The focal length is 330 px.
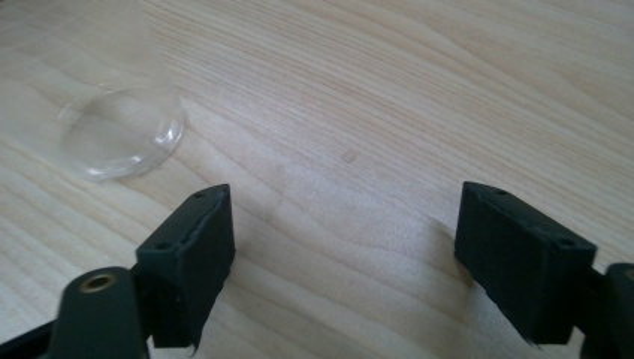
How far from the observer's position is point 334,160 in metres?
0.122

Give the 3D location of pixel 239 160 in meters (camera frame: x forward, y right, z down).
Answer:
(0.122, -0.029, -0.007)

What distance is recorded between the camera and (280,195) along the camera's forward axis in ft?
0.377

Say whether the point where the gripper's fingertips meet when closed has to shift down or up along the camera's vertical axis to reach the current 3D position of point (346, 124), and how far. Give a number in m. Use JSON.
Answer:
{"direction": "up", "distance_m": 0.028}

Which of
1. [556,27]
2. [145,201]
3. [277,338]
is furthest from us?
[556,27]

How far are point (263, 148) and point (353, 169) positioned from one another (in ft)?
0.115

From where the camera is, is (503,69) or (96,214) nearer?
(96,214)

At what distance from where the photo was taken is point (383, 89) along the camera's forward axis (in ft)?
0.454

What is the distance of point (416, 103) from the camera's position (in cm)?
13.4

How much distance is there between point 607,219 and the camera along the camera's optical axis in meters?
0.109

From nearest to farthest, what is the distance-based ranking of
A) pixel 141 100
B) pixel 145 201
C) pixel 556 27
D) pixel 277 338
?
pixel 277 338, pixel 145 201, pixel 141 100, pixel 556 27

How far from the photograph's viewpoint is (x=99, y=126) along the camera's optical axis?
129 millimetres

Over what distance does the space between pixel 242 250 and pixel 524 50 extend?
151 millimetres

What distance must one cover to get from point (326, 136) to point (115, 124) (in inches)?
3.32

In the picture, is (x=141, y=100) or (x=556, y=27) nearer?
(x=141, y=100)

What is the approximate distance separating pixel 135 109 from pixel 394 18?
0.126 metres

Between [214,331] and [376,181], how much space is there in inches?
2.79

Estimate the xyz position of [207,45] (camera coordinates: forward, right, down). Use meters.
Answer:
(0.152, -0.051, -0.063)

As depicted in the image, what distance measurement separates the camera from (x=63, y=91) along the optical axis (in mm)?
139

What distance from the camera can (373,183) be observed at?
0.384 feet

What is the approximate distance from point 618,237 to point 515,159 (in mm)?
39

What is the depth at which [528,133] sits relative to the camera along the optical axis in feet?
0.415

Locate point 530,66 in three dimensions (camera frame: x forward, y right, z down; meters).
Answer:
(0.143, 0.095, -0.050)

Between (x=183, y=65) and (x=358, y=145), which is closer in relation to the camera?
(x=358, y=145)

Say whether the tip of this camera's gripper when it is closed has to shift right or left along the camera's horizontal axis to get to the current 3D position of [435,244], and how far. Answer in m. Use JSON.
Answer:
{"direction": "right", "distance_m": 0.030}

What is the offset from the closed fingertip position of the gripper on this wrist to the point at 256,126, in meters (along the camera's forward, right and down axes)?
(0.017, -0.033, -0.028)

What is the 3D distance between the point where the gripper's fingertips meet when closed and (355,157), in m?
0.018
